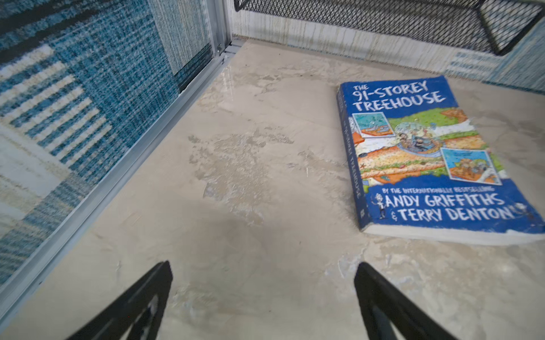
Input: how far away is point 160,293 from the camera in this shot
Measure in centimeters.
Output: roughly 8.7 centimeters
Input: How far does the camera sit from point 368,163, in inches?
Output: roughly 7.7 inches
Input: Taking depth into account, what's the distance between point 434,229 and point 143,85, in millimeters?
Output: roughly 387 millimeters
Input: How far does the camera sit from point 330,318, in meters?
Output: roughly 0.146 meters
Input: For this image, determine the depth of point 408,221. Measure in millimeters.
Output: roughly 160 millimeters
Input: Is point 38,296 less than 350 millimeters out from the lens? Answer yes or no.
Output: yes
